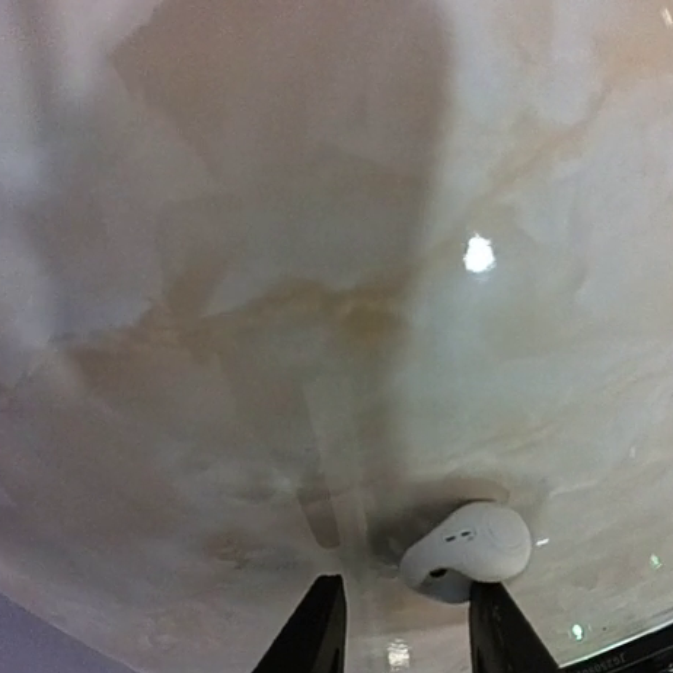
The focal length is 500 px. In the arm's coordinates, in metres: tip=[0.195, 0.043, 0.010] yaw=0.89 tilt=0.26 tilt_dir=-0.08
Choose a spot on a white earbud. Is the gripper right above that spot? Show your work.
White earbud: at (482, 545)
Where the gripper would land: (400, 558)
Offset right in the picture ≈ 0.014 m
Offset up in the picture ≈ 0.018 m
Picture right, in the arm's axes = (cos(yaw), sin(yaw)) = (cos(0.89), sin(0.89)) = (0.629, 0.777)
Picture up, in the arm's axes = (-sin(yaw), cos(yaw)) = (-0.777, 0.629)
Move = offset right * picture right + offset up * picture up = 0.014 * (0.629, 0.777) + 0.018 * (-0.777, 0.629) = (-0.005, 0.022) m
Goal = tip + move = (0.195, 0.043) + (-0.005, 0.022) = (0.190, 0.065) m
Distance to move = sqrt((-0.005)^2 + 0.022^2) = 0.023 m
Lined up (within 0.02 m)? 0.023 >= 0.02, so no
